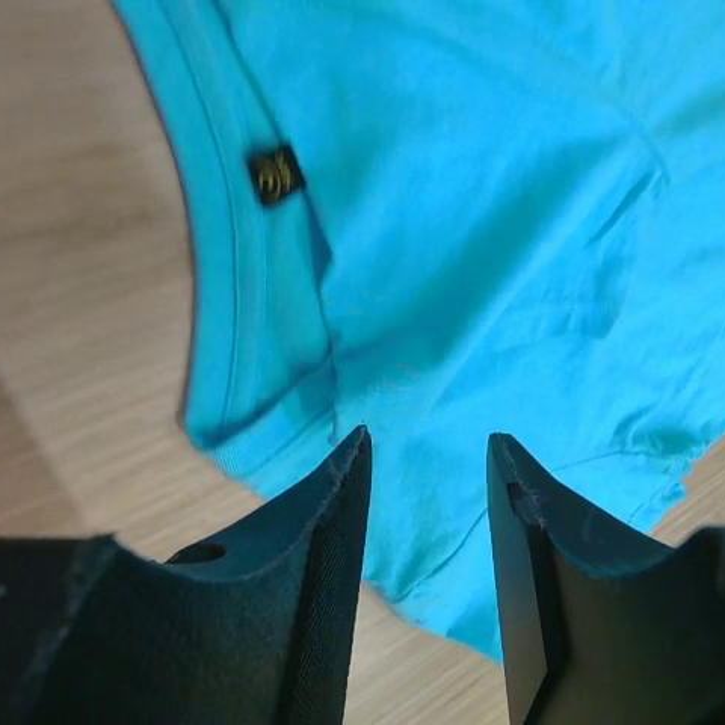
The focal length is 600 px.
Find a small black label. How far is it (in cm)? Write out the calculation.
Pixel: (275, 174)
Endpoints: (267, 150), (284, 200)
Span in pixels = √((284 − 267)² + (200 − 150)²) = 53 px
Physical span ≈ 1.6 cm
Depth = focal length × physical span ÷ span in pixels = 600 × 1.6 ÷ 53 = 18.1 cm
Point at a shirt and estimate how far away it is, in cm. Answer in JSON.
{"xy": [535, 227], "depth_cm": 25.1}
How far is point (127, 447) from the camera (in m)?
0.199
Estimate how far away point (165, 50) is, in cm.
16.7
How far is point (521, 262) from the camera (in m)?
0.251
